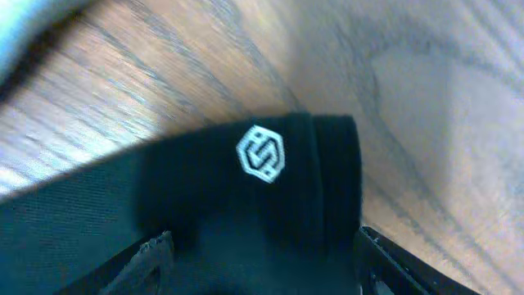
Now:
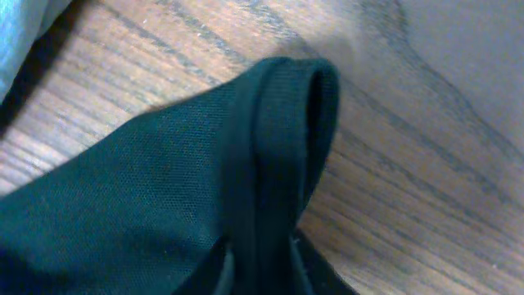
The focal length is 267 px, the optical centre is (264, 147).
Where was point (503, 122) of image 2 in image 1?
[433, 182]
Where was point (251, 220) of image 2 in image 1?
moved
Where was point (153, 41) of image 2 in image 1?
[150, 74]
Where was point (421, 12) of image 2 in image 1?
[390, 89]
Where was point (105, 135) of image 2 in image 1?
[85, 164]
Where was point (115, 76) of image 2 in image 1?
[103, 103]
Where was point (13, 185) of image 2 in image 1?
out of view
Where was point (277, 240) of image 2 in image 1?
moved
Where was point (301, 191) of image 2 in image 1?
moved
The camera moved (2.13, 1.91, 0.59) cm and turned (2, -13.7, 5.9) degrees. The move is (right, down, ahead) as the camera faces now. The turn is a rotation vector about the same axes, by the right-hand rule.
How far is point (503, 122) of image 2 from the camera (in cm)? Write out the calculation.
In image 1: (433, 182)
Lens distortion: small
Without the rotation = (433, 182) rotated by (-2, 13.7, -5.9) degrees = (546, 175)
Disparity in y = 175 − 122 = 53 px
Pixels from centre = 175 − 147 = 28 px
Depth = (focal length × move down − pixels from centre × move ahead) / disparity = (267 × 1.91 − 28 × 0.59) / 53 = (509.97 − 16.52) / 53 = 493.45 / 53 = 9.3 cm
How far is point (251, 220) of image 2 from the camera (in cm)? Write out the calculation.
In image 1: it moved, so can't triangulate
Estimated depth ≈ 9.2 cm
